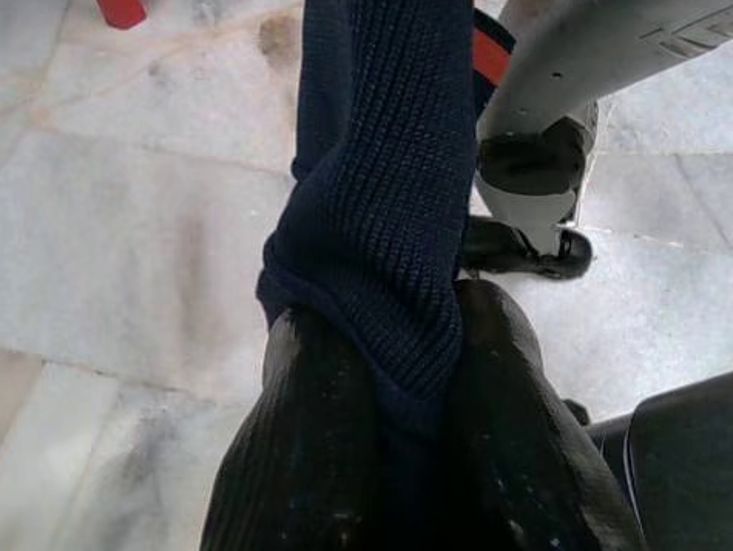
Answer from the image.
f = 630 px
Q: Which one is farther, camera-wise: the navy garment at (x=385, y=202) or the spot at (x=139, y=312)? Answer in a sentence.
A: Depth comparison of the navy garment at (x=385, y=202) and the spot at (x=139, y=312): the farther is the spot at (x=139, y=312).
